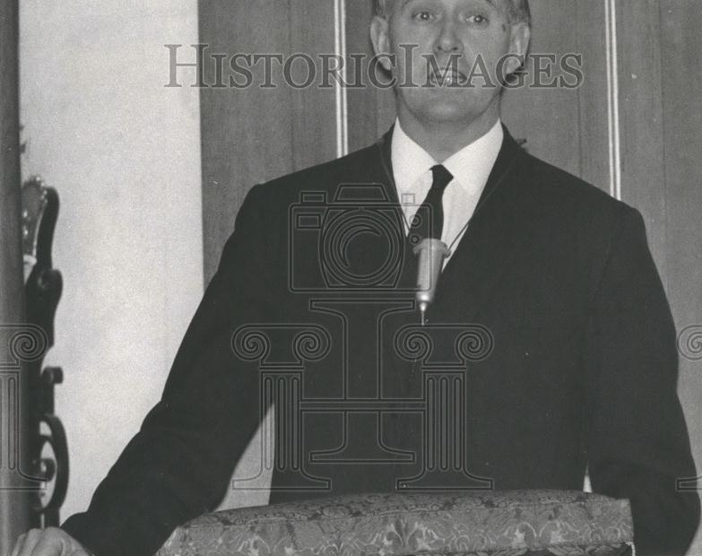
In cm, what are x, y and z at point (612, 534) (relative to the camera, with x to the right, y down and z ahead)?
(61, 60, 380)

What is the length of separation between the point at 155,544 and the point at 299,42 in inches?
57.7

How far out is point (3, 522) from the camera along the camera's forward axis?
447 cm

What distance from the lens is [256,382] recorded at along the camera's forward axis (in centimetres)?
448

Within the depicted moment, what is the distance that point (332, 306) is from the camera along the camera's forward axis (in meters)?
4.50

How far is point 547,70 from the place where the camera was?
460 centimetres

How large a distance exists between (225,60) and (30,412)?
114 centimetres

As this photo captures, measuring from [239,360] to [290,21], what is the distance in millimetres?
983

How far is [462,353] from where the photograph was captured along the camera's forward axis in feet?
14.6

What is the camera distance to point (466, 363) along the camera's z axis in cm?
443

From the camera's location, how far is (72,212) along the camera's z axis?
4589 mm

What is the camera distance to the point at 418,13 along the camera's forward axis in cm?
456

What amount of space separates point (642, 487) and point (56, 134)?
75.0 inches

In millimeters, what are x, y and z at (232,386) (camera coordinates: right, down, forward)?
(-327, 299, 4487)

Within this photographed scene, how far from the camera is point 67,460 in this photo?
14.7 ft

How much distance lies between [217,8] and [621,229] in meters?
1.31

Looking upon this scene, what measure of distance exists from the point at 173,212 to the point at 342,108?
0.56 metres

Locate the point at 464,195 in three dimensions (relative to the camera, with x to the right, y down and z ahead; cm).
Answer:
(32, -23, 456)
